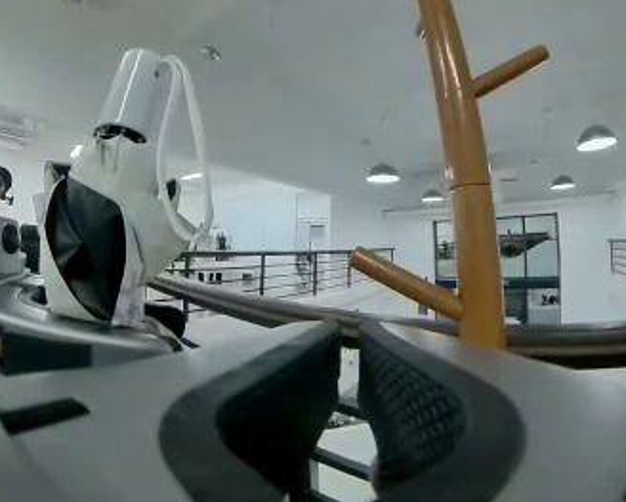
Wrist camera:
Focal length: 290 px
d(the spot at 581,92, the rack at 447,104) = 510 cm
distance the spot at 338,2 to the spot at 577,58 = 315 cm
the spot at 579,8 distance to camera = 154 cm
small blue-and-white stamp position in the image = Not in frame
